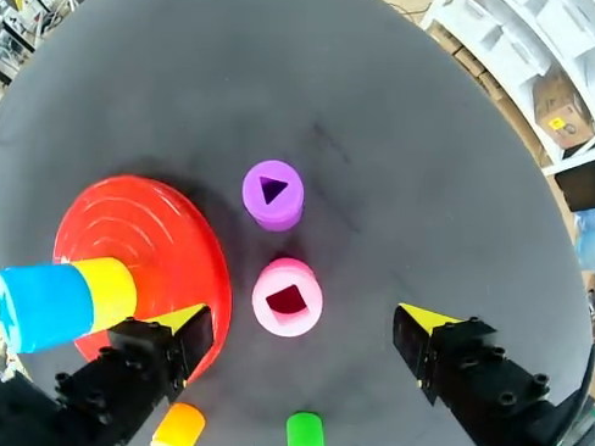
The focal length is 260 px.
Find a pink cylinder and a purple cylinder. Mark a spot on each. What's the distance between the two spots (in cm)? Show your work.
Pink cylinder: at (285, 294), depth ≈ 12.4 cm
Purple cylinder: at (272, 189), depth ≈ 13.2 cm
Difference across the image ≈ 5.3 cm
Depth difference = 13.2 - 12.4 = 0.8 cm
Total distance = sqrt(difference across the image^2 + depth difference^2) = sqrt(5.3^2 + 0.8^2) = 5.4 cm
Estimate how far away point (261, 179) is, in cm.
13.1
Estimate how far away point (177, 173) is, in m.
0.177
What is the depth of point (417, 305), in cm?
18.3
